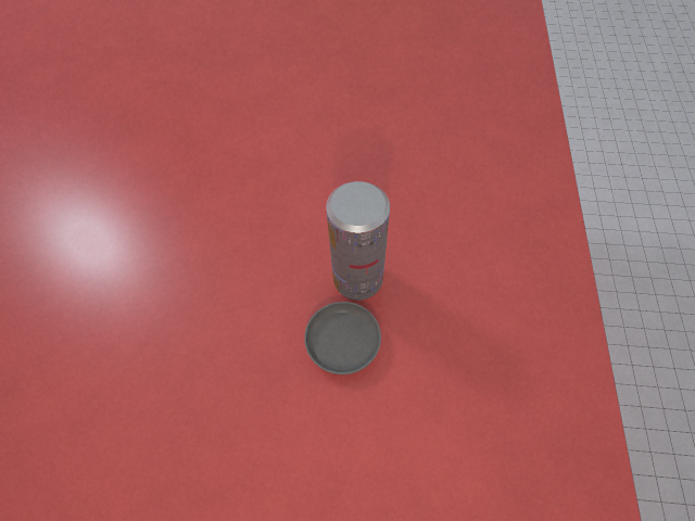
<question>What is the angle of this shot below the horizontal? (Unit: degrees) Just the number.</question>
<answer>60</answer>
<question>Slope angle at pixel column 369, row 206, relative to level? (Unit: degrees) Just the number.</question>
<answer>0</answer>
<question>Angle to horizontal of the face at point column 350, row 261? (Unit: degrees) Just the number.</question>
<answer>90</answer>
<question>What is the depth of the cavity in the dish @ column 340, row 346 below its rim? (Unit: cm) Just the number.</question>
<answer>1.1</answer>
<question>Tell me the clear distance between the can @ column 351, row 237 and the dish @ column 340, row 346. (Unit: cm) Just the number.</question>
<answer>0.8</answer>
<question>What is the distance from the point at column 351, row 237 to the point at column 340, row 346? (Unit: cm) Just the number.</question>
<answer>13.0</answer>
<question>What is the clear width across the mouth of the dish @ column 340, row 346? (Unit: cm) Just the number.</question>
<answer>7.1</answer>
